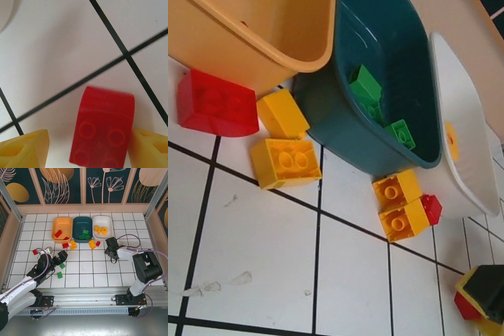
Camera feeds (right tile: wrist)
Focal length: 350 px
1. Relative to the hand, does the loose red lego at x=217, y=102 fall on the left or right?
Looks like left.
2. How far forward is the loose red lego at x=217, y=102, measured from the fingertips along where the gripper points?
About 15.5 centimetres along the axis.
